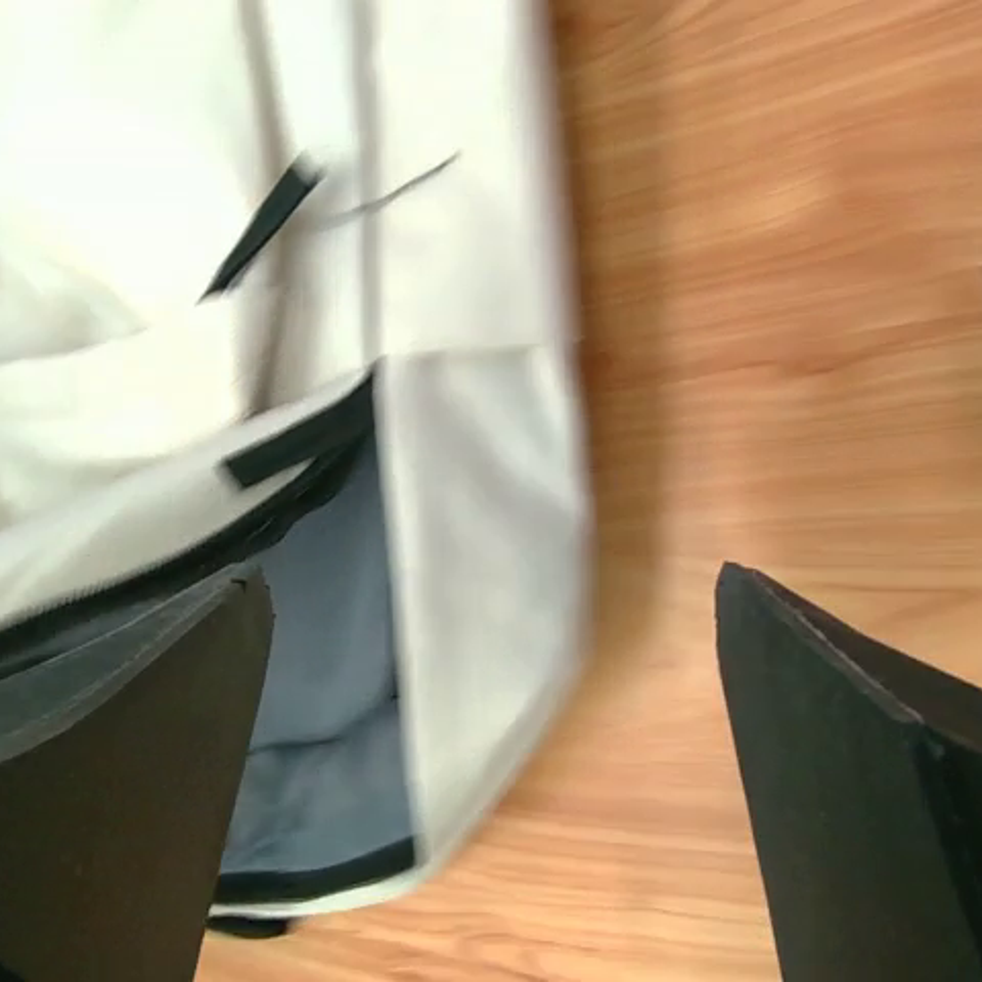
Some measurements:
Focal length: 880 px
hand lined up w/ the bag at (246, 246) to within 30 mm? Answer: No.
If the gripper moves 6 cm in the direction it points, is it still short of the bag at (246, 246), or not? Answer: Yes.
